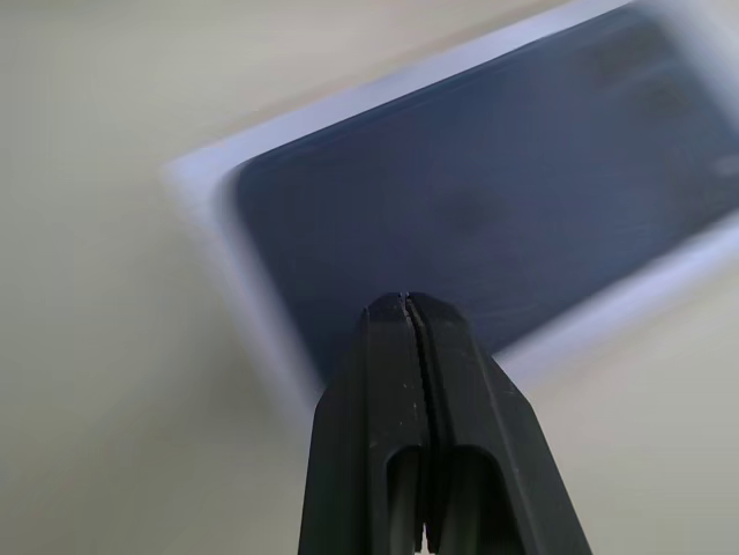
Prompt: I'm trying to figure out if pixel <502, 391> or pixel <306, 340> is closer to the camera. Which? Answer in JSON.
Response: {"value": "pixel <502, 391>"}

Prompt: distance from camera to pixel <423, 417> (cm)? Answer in JSON.
Response: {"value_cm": 6.2}

Prompt: Estimate the camera's range to pixel <520, 338>. I need it in cm. Answer in JSON.
Response: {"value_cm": 10.5}

Prompt: depth from camera for pixel <430, 501>
I need it in cm. Answer in JSON.
Response: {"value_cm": 6.3}

Prompt: Which is nearer to us in this shot, pixel <415, 326> or pixel <260, 149>? Answer in JSON.
Response: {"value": "pixel <415, 326>"}

Prompt: Measure pixel <415, 326> to pixel <502, 391>, straight line. I need it in cm. Answer in JSON.
Response: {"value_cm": 1.7}

Prompt: Straight-line distance, pixel <260, 149> to pixel <306, 340> (cm)? Answer in JSON.
Response: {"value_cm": 4.6}

